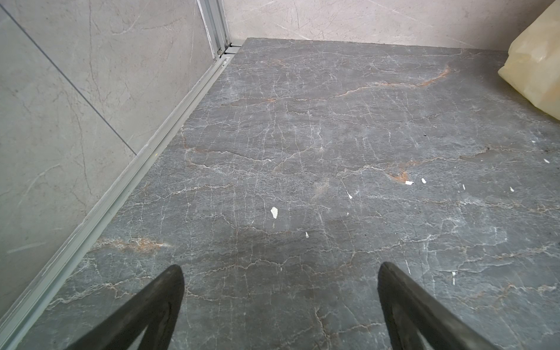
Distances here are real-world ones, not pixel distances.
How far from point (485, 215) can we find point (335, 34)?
0.355 m

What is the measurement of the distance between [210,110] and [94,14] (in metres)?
0.151

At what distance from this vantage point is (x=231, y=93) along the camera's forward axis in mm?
285

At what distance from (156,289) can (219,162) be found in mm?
150

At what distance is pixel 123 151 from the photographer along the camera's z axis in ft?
0.907

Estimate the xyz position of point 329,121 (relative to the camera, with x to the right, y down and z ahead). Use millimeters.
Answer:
(59, -60, 236)

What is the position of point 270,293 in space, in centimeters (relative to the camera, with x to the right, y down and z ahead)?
(-0.7, 7.9, 14.5)

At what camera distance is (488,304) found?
0.133 metres

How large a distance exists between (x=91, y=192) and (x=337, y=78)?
1.159ft

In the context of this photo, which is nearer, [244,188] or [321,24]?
[244,188]

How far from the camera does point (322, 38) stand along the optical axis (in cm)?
37.9

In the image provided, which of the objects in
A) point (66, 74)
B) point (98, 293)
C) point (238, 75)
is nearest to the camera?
point (98, 293)

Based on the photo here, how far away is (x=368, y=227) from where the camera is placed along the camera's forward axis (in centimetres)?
16.6

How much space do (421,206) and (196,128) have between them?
25.3 centimetres

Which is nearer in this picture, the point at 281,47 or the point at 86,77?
the point at 86,77

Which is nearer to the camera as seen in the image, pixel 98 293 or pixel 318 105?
pixel 98 293

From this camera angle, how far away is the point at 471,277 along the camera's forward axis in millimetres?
142

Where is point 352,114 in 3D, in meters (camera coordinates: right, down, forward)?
(0.089, -0.070, 0.241)

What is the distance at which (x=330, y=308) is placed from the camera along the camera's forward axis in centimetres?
13.8

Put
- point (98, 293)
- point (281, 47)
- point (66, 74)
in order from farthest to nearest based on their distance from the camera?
point (281, 47)
point (66, 74)
point (98, 293)

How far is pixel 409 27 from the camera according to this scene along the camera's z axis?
0.334 meters

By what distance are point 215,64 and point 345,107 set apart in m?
0.261

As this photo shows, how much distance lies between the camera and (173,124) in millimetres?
302
